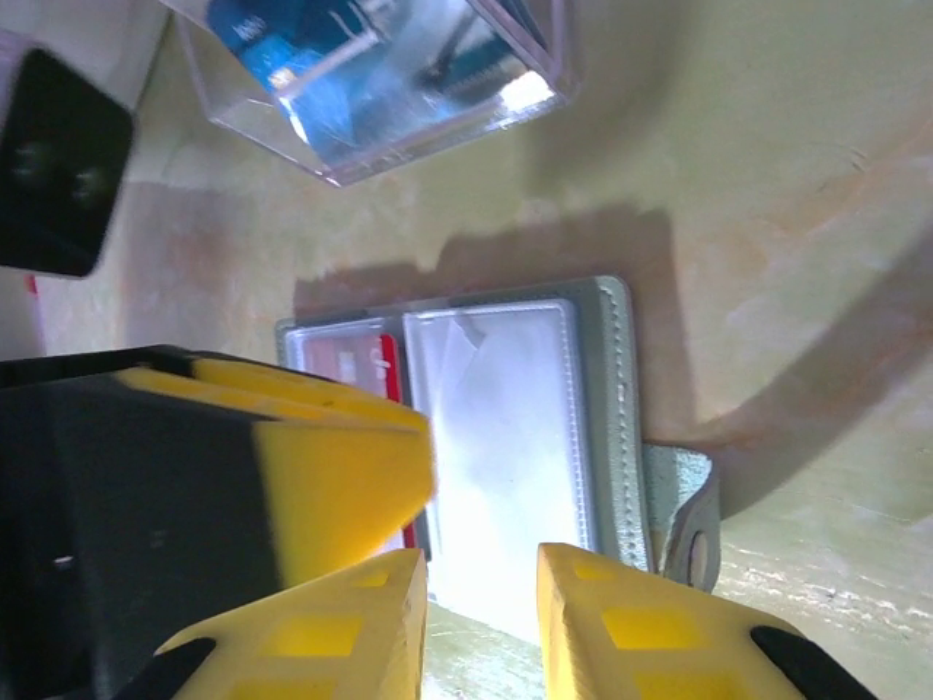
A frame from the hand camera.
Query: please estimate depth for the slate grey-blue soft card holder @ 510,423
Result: around 15.8 cm
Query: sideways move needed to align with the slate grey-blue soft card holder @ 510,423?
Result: right 0.9 cm
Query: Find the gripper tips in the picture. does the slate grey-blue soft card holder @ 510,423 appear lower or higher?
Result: higher
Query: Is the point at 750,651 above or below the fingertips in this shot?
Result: below
